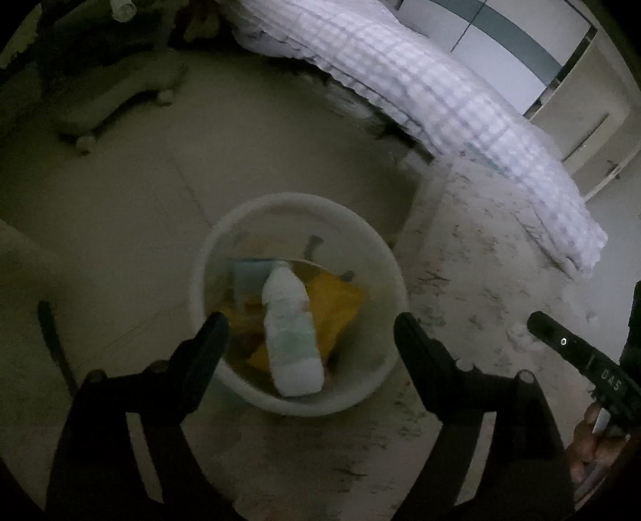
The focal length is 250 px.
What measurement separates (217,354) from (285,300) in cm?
10.0

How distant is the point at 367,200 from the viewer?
0.674 meters

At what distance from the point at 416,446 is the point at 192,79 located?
1.150 metres

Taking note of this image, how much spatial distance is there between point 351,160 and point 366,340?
0.631 m

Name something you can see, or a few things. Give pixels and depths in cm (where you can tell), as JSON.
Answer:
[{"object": "round white trash bin", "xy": [297, 200], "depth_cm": 21.2}, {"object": "white plastic bottle", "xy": [291, 337]}, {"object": "yellow wrapper", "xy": [337, 309], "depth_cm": 22.3}]

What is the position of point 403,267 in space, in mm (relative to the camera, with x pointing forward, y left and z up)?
(275, -108, -17)

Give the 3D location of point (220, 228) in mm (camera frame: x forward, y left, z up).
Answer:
(173, 67, 17)

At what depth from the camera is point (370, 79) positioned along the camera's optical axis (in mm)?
480

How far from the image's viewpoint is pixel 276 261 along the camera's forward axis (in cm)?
23.4

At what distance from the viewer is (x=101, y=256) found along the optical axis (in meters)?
0.384

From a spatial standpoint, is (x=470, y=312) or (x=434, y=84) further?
(x=434, y=84)

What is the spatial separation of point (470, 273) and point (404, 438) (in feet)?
0.613

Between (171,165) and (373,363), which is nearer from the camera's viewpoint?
(373,363)

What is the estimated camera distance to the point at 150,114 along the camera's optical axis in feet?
1.892

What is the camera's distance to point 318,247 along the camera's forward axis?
27.9 centimetres

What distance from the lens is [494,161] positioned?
37.3 centimetres

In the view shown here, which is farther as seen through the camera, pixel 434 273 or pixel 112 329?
pixel 112 329

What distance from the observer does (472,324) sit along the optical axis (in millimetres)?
204
